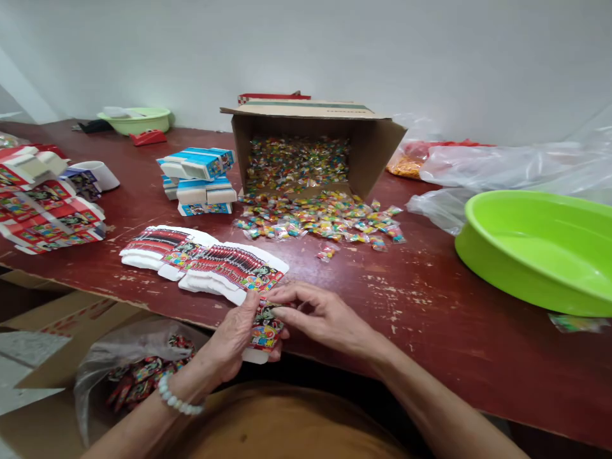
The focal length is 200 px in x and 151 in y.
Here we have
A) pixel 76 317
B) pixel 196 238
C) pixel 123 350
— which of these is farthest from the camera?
pixel 76 317

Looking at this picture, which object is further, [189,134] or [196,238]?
[189,134]

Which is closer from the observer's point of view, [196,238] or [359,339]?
[359,339]

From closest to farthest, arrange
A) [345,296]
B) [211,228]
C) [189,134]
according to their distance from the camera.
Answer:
1. [345,296]
2. [211,228]
3. [189,134]

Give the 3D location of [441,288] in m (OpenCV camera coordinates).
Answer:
(0.259, 0.153, 0.430)

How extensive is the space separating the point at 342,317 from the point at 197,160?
0.49 meters

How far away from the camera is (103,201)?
54.8 centimetres

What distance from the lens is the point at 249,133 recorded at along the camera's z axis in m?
0.68

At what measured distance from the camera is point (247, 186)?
64.8cm

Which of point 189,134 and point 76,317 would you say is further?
point 189,134

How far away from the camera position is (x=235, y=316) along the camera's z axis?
24.3 cm

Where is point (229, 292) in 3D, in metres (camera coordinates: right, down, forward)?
(-0.136, 0.147, 0.342)

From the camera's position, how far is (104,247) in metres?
0.42

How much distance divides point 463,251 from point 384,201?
0.945 ft

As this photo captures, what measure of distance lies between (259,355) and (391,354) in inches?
6.39

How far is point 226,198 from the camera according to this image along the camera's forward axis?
1.586ft

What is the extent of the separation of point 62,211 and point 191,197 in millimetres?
238

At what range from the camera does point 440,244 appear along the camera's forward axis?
0.54 meters

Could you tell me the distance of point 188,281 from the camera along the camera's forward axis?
1.139 ft

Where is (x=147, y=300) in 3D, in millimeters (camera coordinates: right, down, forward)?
(-292, 173, 340)

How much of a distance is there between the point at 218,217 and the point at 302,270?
309 mm

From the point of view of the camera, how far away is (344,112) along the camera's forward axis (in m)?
0.54

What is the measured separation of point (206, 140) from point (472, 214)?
1.17 metres
